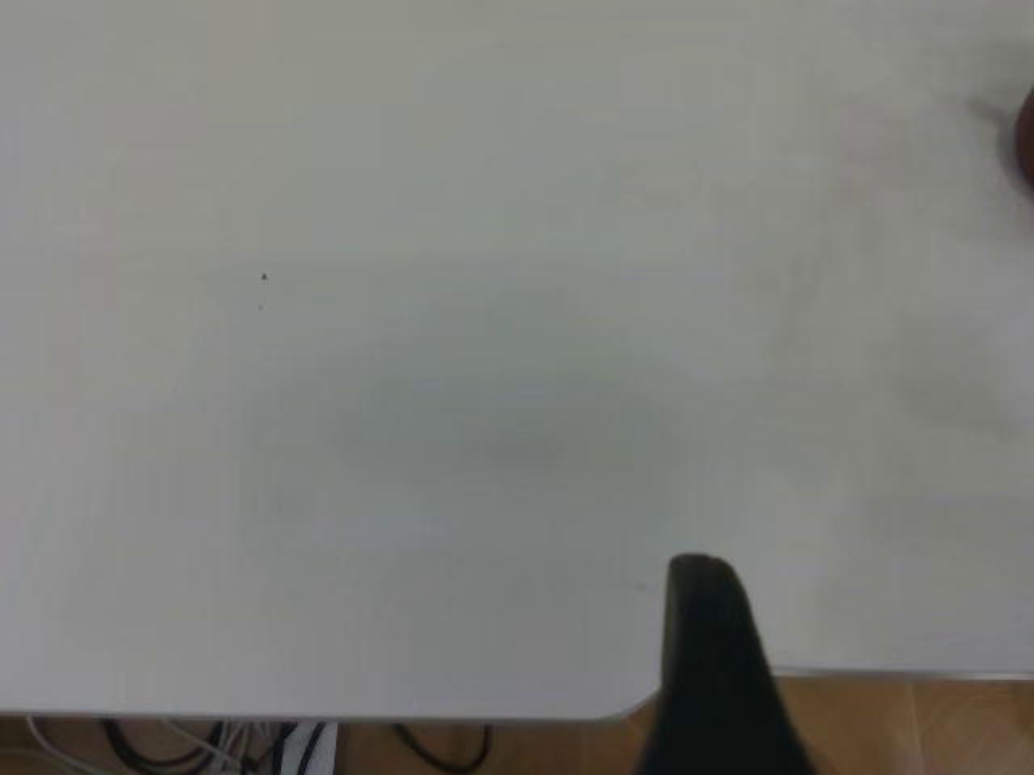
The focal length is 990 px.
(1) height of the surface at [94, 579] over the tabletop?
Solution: 0mm
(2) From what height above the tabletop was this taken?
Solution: 470mm
